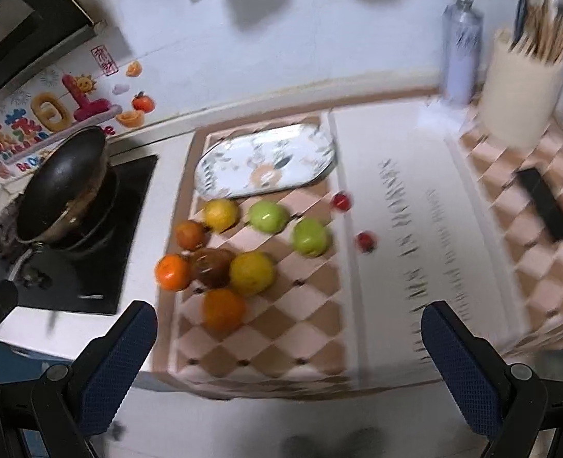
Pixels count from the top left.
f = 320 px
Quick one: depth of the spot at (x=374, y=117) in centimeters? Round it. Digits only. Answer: 63
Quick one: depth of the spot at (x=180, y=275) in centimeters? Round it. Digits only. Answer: 50
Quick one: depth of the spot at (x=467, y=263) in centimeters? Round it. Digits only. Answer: 42
